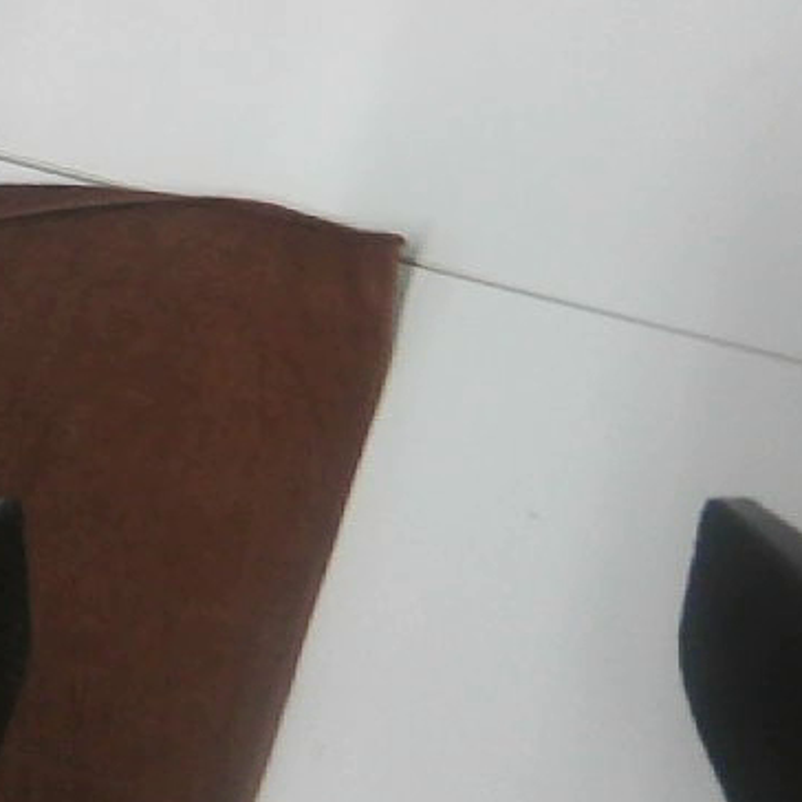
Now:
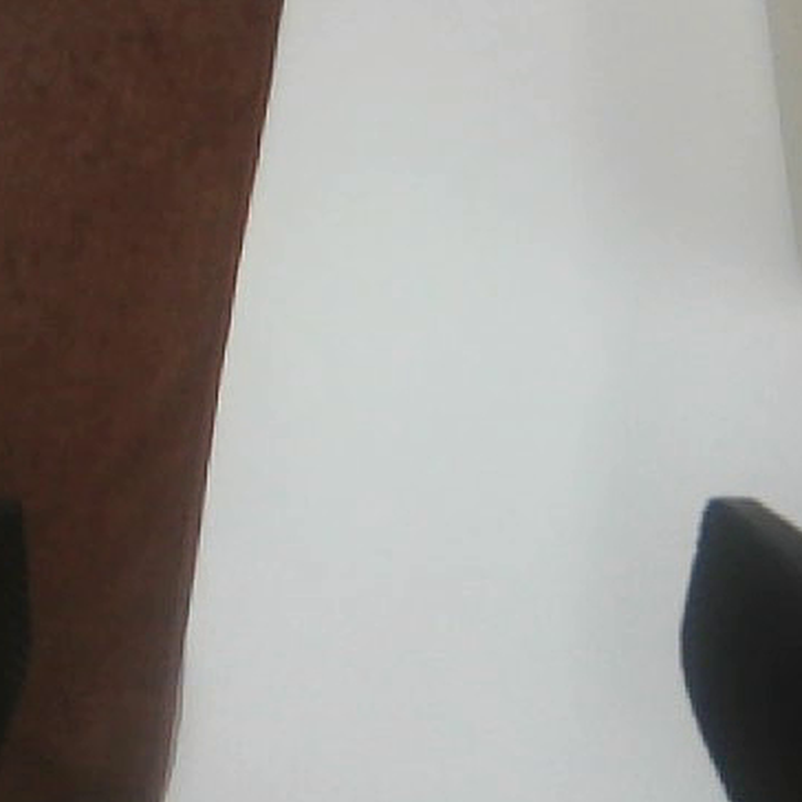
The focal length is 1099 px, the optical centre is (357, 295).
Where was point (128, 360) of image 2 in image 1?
out of view
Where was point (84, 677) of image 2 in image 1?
out of view
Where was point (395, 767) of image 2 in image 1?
out of view
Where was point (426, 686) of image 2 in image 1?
out of view
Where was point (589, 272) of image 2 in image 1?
out of view
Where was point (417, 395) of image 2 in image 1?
out of view
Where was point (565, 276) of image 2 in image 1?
out of view
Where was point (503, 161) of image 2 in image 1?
out of view
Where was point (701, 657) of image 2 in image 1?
on the gripper
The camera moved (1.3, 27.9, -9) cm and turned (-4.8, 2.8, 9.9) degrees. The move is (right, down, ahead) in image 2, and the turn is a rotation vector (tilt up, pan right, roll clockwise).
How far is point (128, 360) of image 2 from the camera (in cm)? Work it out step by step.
Same point in image 1: out of view, so can't triangulate
Estimated depth: about 45.6 cm
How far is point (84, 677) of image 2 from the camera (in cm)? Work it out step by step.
Same point in image 1: out of view, so can't triangulate
Estimated depth: about 42.3 cm
